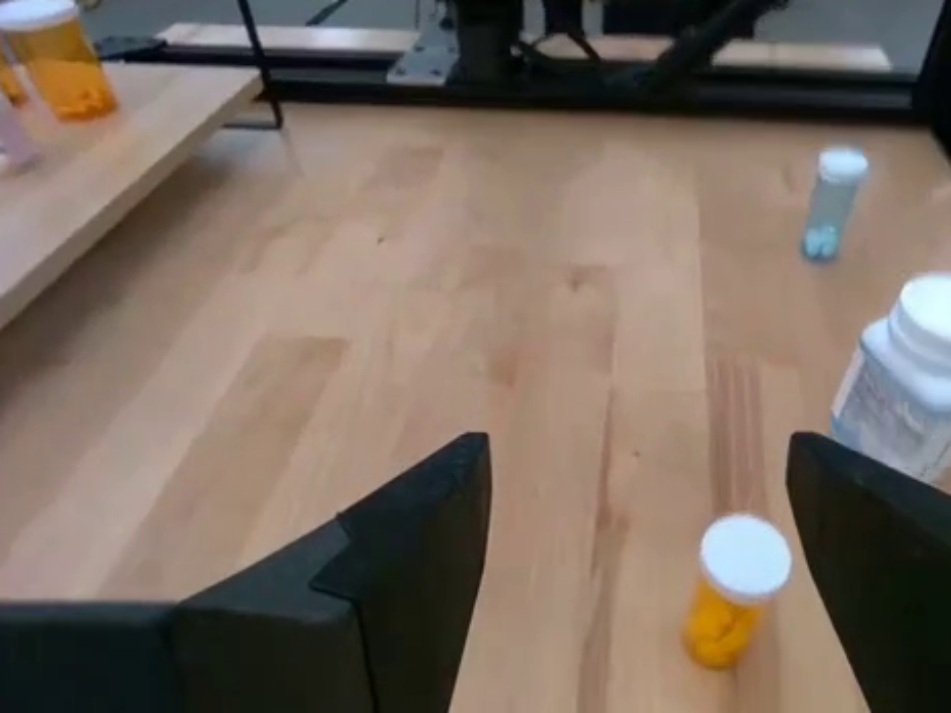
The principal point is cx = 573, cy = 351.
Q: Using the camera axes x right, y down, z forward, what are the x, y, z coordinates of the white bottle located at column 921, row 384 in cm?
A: (12.9, 1.2, 24.4)
